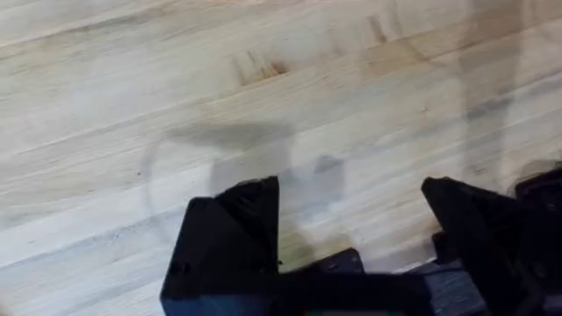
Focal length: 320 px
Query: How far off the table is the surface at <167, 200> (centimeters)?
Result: About 0.0 cm
